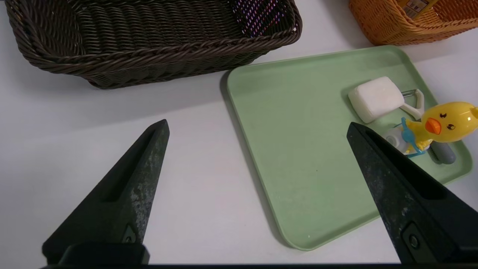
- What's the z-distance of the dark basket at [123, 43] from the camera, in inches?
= 13.0
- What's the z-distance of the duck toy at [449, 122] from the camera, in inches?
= 11.5
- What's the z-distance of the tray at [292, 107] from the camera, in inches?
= 14.6
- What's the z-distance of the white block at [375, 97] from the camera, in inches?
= 15.0
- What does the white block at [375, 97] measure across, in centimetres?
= 5.9
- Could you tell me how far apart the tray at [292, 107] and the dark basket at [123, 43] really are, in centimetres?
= 25.9
